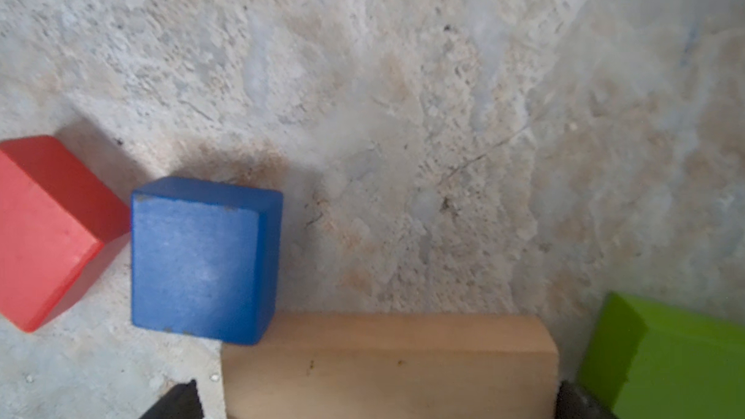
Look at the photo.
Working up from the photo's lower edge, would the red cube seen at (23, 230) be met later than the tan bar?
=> yes
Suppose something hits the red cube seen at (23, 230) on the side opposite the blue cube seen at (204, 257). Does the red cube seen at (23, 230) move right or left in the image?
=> right
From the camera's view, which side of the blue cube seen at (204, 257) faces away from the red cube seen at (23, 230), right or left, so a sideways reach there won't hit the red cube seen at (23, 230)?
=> right
